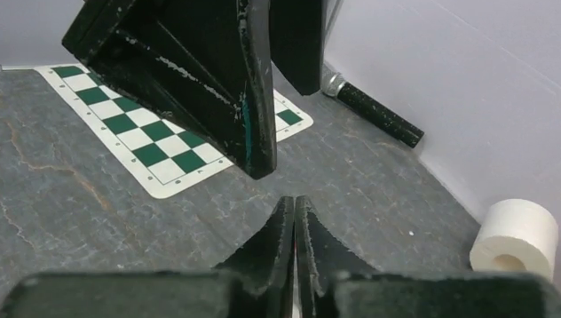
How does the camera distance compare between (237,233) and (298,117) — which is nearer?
(237,233)

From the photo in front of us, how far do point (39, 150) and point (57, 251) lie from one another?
0.15 metres

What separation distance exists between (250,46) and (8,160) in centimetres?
47.5

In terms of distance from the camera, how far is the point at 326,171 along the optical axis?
2.024 ft

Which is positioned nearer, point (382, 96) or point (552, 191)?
point (552, 191)

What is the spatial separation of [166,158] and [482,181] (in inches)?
20.74

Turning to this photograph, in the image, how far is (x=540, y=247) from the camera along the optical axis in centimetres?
47.3

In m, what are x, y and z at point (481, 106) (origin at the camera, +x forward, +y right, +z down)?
(0.637, 0.345, -0.090)

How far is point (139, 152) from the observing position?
53.7 cm

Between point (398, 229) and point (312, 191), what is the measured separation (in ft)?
0.47

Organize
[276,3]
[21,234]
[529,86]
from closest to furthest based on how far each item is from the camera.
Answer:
[276,3] → [21,234] → [529,86]

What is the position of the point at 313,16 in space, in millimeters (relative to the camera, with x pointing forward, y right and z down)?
(189, 17, -70)

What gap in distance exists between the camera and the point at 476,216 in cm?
64.6

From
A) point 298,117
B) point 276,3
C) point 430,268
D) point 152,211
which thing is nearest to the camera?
point 276,3

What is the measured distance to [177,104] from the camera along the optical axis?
148mm

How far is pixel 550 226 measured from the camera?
1.694 feet

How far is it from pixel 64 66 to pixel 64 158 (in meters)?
0.22

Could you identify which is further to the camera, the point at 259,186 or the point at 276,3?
the point at 259,186

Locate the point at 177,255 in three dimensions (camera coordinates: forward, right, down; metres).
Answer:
(0.441, -0.117, 0.110)

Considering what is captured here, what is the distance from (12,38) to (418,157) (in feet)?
2.38

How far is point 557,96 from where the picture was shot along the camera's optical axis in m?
0.54

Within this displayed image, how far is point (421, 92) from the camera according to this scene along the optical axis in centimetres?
73.3

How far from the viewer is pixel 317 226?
10.9 cm
